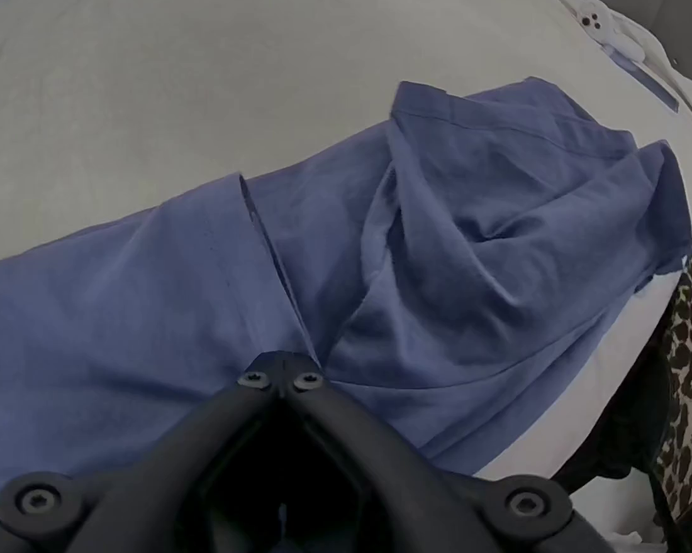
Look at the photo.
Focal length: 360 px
Operator: what is distance of point (547, 420) to the camera
Robot: approx. 15.2 centimetres
Operator: Next: depth of point (515, 227) minus depth of point (347, 372).
Robot: approx. 2.7 centimetres
Operator: distance camera point (350, 445)
Robot: approx. 7.1 centimetres
Operator: Find out if point (170, 86) is farther than 10 centimetres from the camera
Yes or no?
Robot: yes
Operator: Find the depth of point (222, 318).
Robot: approx. 12.3 centimetres
Operator: If I'm looking through this camera, how far away is point (229, 344)?
Robot: approx. 12.1 centimetres
